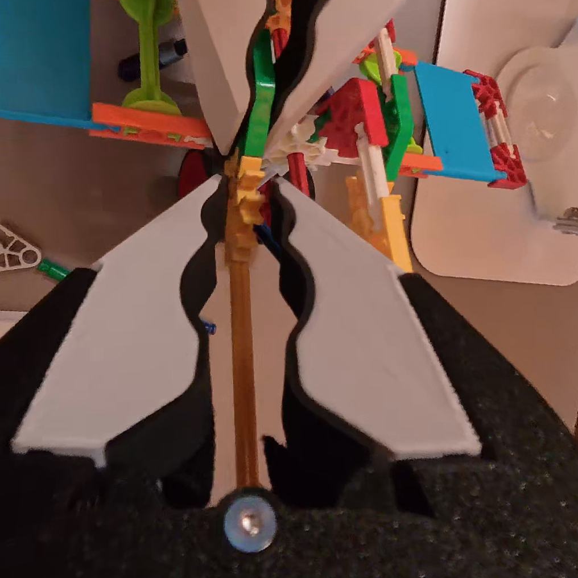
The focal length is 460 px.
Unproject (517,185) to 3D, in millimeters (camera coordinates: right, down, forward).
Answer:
(104, -49, 214)

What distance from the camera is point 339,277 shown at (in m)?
0.095

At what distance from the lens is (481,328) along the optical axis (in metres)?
0.333

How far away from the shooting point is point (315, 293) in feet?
0.301

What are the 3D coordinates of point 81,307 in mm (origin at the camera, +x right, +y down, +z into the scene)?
(-39, 3, 84)

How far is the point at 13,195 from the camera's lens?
19.7cm

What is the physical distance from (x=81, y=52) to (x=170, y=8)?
0.036 metres

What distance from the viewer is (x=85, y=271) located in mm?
92

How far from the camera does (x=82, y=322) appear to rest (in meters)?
0.081

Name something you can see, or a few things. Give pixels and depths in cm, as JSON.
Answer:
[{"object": "long yellow-orange plastic rod", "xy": [243, 363], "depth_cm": 12.9}]

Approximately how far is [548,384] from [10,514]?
1.282ft

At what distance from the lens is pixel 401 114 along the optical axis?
154mm

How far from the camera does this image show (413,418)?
7.2 centimetres
